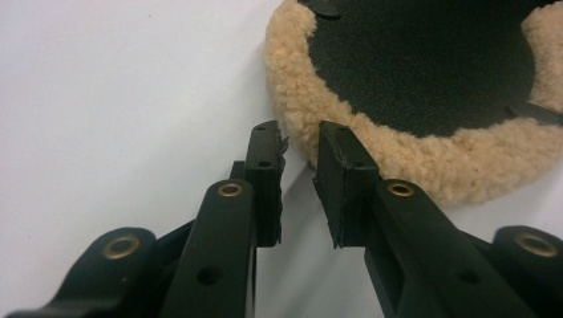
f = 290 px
how far away is the surface at (385,52) from the camera in this shot
[1] 10.9 centimeters [2] 7.3 centimeters [3] 4.9 centimeters

[1] 10.9 centimeters

Which is more close to camera, the surface at (395,86) or the surface at (191,170)?
[1] the surface at (191,170) [2] the surface at (395,86)

[2] the surface at (395,86)

Along the viewing direction, how far away is the surface at (352,102)?
[1] 5.7 centimeters [2] 10.1 centimeters [3] 18.0 centimeters [4] 3.2 centimeters

[2] 10.1 centimeters

From where this photo was taken, how far away is the surface at (25,206)?
[1] 25.5 centimeters [2] 12.3 centimeters [3] 6.0 centimeters

[2] 12.3 centimeters

Please report the distance between the lens and the surface at (421,134).
[1] 6.1 centimeters [2] 14.4 centimeters [3] 9.4 centimeters

[3] 9.4 centimeters

what's the real distance the surface at (395,86) to the surface at (385,52)

1.6 centimeters

Where along the depth axis is the surface at (263,89), counting from the camera?
[1] 14.5 centimeters [2] 21.0 centimeters

[1] 14.5 centimeters

how far between the surface at (352,102) and the surface at (263,89)
[1] 9.7 centimeters [2] 5.8 centimeters

[2] 5.8 centimeters

